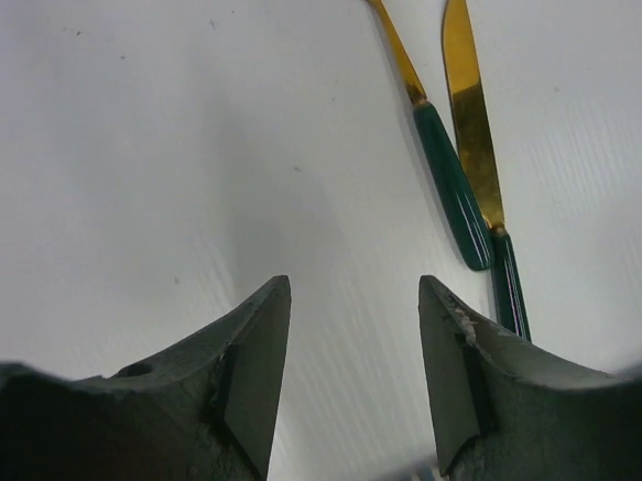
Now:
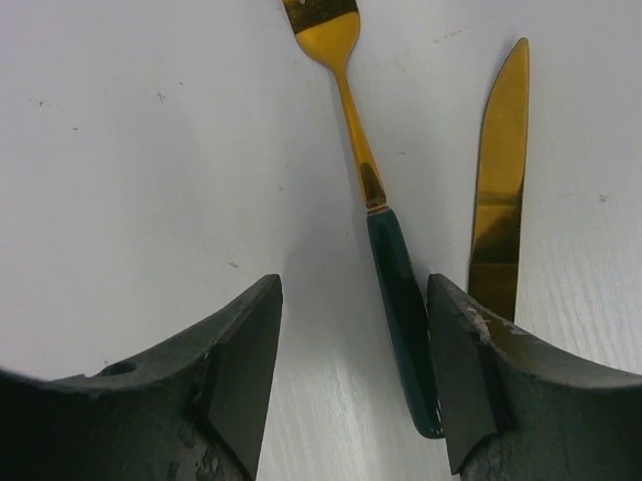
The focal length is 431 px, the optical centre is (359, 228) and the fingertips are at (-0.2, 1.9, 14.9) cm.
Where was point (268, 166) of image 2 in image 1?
[322, 81]
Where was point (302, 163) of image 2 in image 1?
[353, 75]
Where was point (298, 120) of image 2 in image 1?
[345, 41]
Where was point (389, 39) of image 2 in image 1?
out of view
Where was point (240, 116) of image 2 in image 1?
[294, 40]
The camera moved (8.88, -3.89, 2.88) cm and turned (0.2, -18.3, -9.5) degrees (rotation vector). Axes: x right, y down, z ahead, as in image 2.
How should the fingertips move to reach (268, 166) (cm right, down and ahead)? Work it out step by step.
Same point in image 1: (322, 81)
Lens distortion: small
With the camera's turn undone = (322, 81) rotated by (-0.2, 18.3, 9.5) degrees = (487, 85)
Shift in x = 487 − 268 = 219 px
Pixels from centre = 487 − 359 = 128 px
Depth = (focal length × move right − pixels from centre × move ahead) ÷ shift = (431 × 8.88 − 128 × 2.88) ÷ 219 = (3827.28 − 368.64) ÷ 219 = 3458.64 ÷ 219 = 15.8 cm
Right of the camera = (x − centre x) × depth ÷ focal length = (268 − 359) × 15.8 ÷ 431 = -3.3 cm
Down from the camera = (y − centre y) × depth ÷ focal length = (166 − 228) × 15.8 ÷ 431 = -2.3 cm
From the fingertips = (right, down, depth) − fingertips = (-3.3, -2.3, 15.8) − (-0.2, 1.9, 14.9) = (-3.1, -4.2, 0.9) cm
Would closing now pinch that exact spot? no
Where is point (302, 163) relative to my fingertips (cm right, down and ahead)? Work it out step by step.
Same point in image 1: (353, 75)
Lens distortion: small
With the camera's turn undone = (353, 75) rotated by (-0.2, 18.3, 9.5) degrees = (522, 81)
Shift in x = 522 − 302 = 220 px
Pixels from centre = 522 − 359 = 163 px
Depth = (focal length × move right − pixels from centre × move ahead) ÷ shift = (431 × 8.88 − 163 × 2.88) ÷ 220 = (3827.28 − 469.44) ÷ 220 = 3357.84 ÷ 220 = 15.3 cm
Right of the camera = (x − centre x) × depth ÷ focal length = (302 − 359) × 15.3 ÷ 431 = -2.0 cm
Down from the camera = (y − centre y) × depth ÷ focal length = (163 − 228) × 15.3 ÷ 431 = -2.3 cm
From the fingertips = (right, down, depth) − fingertips = (-2.0, -2.3, 15.3) − (-0.2, 1.9, 14.9) = (-1.8, -4.2, 0.4) cm
Would closing now pinch that exact spot? no
